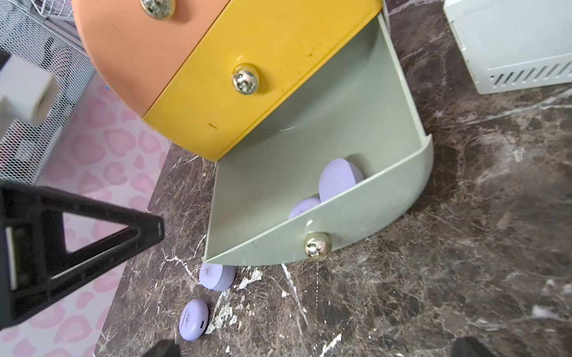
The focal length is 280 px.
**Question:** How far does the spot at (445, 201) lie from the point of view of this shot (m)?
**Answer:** 0.216 meters

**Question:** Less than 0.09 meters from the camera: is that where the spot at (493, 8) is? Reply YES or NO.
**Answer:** NO

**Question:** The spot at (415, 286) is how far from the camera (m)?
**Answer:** 0.207 meters

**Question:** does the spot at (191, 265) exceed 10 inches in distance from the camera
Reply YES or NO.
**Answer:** YES

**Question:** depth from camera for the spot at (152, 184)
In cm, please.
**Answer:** 85.6 centimeters

